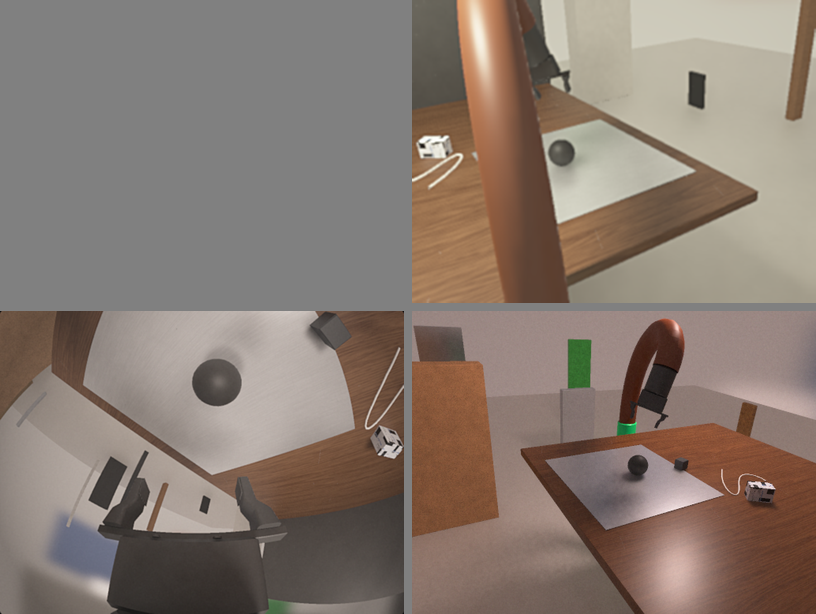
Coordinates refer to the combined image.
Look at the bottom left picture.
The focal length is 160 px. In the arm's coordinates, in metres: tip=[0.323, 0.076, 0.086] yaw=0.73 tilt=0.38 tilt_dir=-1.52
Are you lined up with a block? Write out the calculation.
Block: at (326, 337)
Where the gripper would land: (217, 400)
Offset right in the picture ~ 0.115 m
Offset up in the picture ~ 0.105 m
Picture right, in the arm's axes = (cos(yaw), sin(yaw)) = (cos(0.73), sin(0.73)) = (0.745, 0.667)
Picture up, in the arm's axes = (-sin(yaw), cos(yaw)) = (-0.667, 0.745)
Move = offset right * picture right + offset up * picture up = 0.115 * (0.745, 0.667) + 0.105 * (-0.667, 0.745) = (0.016, 0.155) m
New position = tip + move = (0.323, 0.076) + (0.016, 0.155) = (0.339, 0.231) m
Distance to move = sqrt(0.016**2 + 0.155**2) = 0.156 m
Lined up (within 0.02 m)? 0.156 >= 0.02, so no
